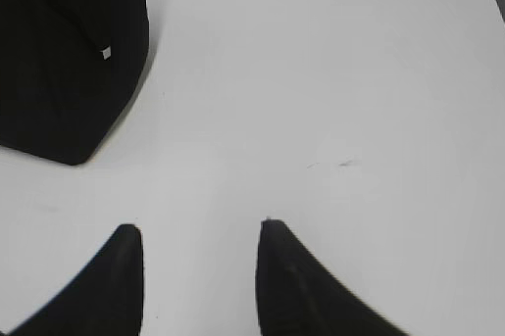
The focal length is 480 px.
**Question:** depth of the bag at pixel x=39, y=50
Report lengths in millimeters.
**Answer:** Around 315 mm.

**Question:** If the end effector should aim straight at the bag at pixel x=39, y=50, what in-plane move is needed (millimeters)?
**Answer:** Go 102 mm to the left and 8 mm up.

